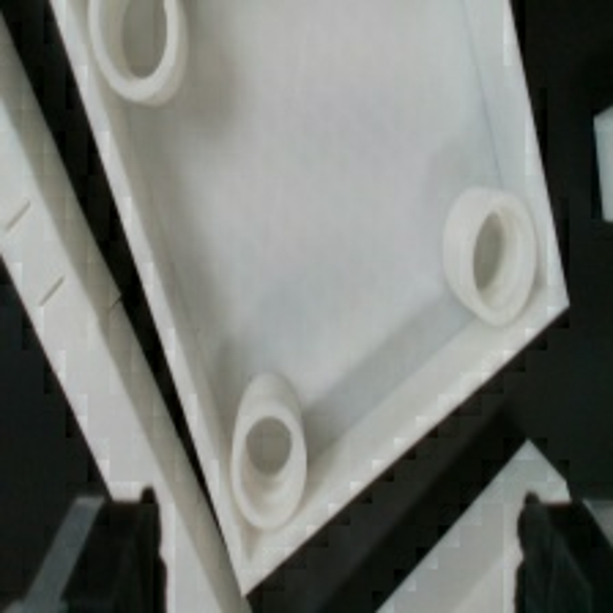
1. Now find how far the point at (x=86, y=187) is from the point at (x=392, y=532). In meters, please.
0.176 meters
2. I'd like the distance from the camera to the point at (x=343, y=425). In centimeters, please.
21.6 centimeters
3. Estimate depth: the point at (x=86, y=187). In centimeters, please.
19.2 centimeters
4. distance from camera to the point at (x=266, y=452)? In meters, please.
0.213 meters
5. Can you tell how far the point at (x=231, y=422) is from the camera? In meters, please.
0.209 meters
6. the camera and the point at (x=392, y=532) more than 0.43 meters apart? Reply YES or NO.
NO
